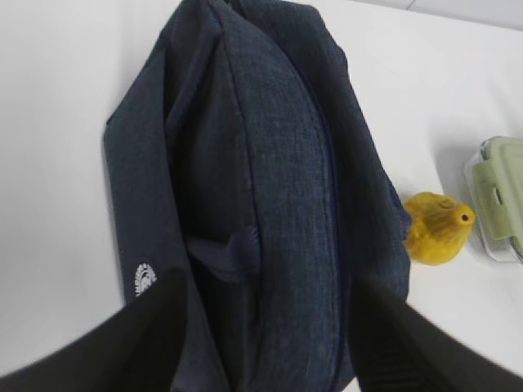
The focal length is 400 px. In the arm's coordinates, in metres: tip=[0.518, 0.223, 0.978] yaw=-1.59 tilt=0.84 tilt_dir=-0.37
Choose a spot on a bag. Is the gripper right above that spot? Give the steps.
Bag: pixel (251, 185)
Where the gripper would land: (206, 320)
Gap right in the picture ≈ -0.001 m
Gap up in the picture ≈ 0.045 m
Picture right, in the arm's axes = (cos(yaw), sin(yaw)) = (cos(-1.59), sin(-1.59)) = (-0.019, -1.000)
Picture up, in the arm's axes = (-sin(yaw), cos(yaw)) = (1.000, -0.019)
Move = gap right × picture right + gap up × picture up = -0.001 × (-0.019, -1.000) + 0.045 × (1.000, -0.019) = (0.045, 0.000) m
Target = tip + move = (0.518, 0.223) + (0.045, 0.000) = (0.563, 0.223) m
Length of the move = √(0.045² + 0.000²) = 0.045 m
Lined up (within 0.02 m)? 0.045 ≥ 0.02, so no
